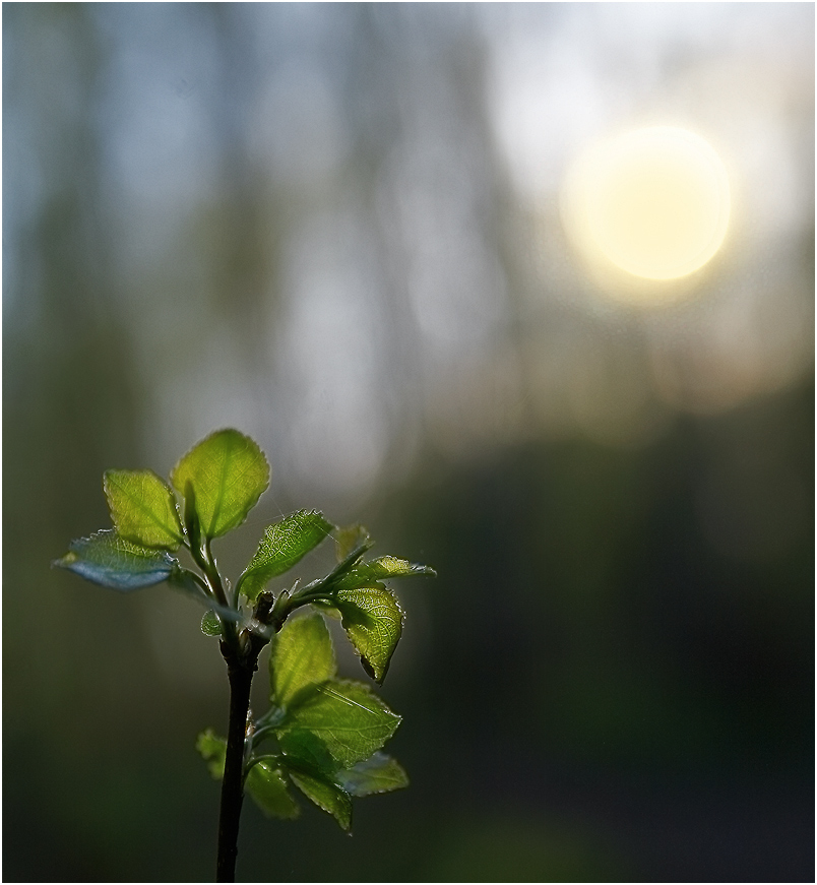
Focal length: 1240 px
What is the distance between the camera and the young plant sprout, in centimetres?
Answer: I'd estimate 24.4 cm.
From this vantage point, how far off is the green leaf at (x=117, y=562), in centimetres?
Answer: It's about 23.6 cm away.
